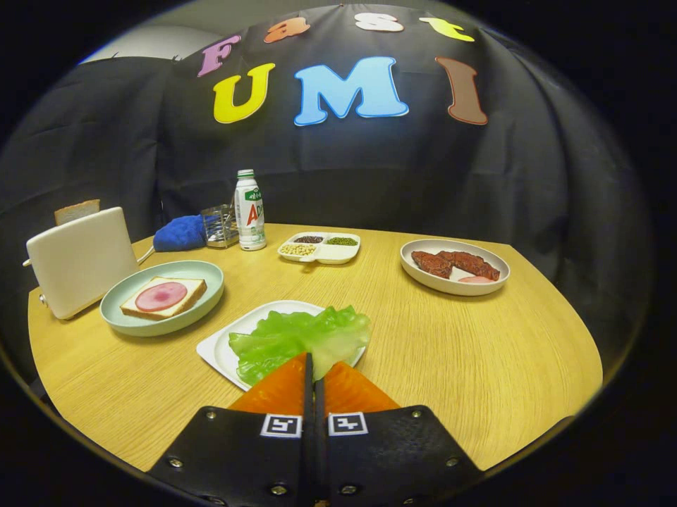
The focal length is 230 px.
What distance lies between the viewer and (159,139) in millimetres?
802

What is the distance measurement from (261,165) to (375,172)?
1.330 ft

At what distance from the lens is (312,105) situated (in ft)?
2.074

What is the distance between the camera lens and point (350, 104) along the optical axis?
593 millimetres

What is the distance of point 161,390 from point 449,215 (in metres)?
0.737

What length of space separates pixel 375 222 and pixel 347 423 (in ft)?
2.146

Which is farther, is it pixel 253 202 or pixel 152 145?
pixel 152 145

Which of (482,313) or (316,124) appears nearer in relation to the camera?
(482,313)

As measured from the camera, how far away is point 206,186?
841 mm

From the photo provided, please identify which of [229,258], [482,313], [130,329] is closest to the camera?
[130,329]

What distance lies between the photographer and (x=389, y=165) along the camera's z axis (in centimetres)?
61.8

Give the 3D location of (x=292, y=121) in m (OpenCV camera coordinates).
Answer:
(-0.147, -0.531, 0.669)

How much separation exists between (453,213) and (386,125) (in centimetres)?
35.5

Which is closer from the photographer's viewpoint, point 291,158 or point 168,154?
point 291,158

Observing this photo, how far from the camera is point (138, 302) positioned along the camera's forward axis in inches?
8.95

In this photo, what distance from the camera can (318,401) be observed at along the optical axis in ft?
0.264

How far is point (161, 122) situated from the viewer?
2.509 ft

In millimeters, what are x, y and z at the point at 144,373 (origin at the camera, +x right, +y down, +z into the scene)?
(-198, 143, 141)

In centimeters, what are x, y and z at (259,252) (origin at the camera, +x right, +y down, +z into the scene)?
(-17.6, -0.4, 49.3)

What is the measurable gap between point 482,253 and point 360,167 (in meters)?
0.438

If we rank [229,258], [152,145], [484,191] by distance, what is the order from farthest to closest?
[152,145] > [484,191] > [229,258]

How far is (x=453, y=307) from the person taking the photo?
0.921 feet

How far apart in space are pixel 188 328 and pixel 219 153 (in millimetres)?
865
